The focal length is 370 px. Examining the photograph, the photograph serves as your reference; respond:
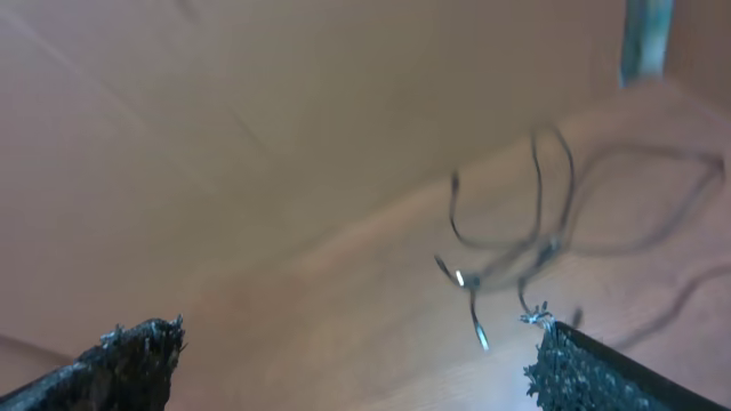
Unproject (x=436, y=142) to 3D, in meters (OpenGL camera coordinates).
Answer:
(0.150, 0.124, -0.748)

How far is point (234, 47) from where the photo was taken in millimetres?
551

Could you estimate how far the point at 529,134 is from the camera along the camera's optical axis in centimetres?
77.8

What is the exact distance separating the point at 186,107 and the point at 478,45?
1.621ft

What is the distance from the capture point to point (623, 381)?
0.067m

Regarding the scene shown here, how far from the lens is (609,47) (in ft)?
2.228

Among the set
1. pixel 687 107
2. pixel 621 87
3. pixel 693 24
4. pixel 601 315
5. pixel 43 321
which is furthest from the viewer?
pixel 43 321

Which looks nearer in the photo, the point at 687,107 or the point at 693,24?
the point at 693,24

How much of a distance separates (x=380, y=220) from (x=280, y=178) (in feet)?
0.781

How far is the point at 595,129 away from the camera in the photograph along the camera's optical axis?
2.340 feet

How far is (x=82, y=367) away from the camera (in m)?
0.065

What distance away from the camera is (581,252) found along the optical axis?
1.938ft

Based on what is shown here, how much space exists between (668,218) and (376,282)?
0.492m

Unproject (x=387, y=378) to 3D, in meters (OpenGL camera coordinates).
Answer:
(0.042, -0.289, -0.611)

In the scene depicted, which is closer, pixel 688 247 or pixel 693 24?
pixel 688 247

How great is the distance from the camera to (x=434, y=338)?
0.616 m

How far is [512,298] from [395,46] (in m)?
0.449

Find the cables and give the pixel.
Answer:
(529, 241)
